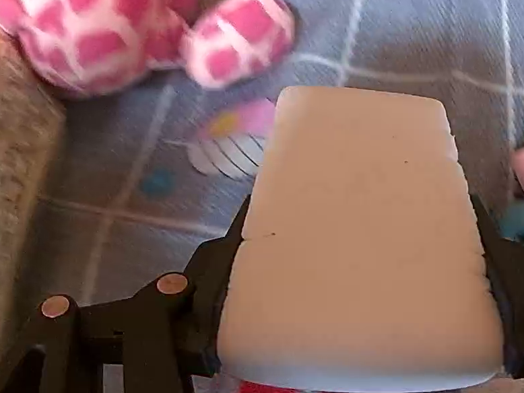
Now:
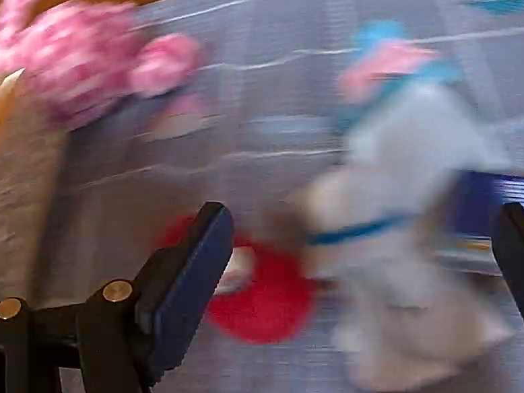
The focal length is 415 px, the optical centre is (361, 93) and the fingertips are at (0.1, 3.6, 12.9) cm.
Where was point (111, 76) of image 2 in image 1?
[143, 44]
